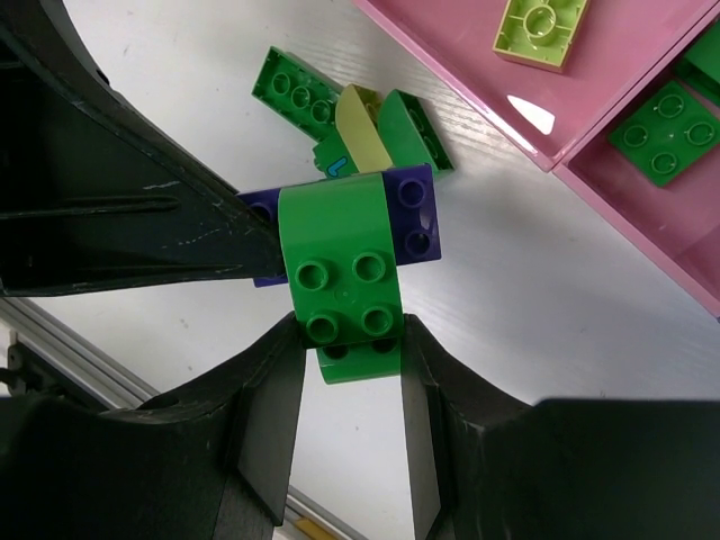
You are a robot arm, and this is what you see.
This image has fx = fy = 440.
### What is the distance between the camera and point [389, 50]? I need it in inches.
approximately 9.6 inches

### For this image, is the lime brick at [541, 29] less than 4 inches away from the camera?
no

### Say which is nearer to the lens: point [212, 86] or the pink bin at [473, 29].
the pink bin at [473, 29]

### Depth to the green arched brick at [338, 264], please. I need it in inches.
approximately 4.9 inches

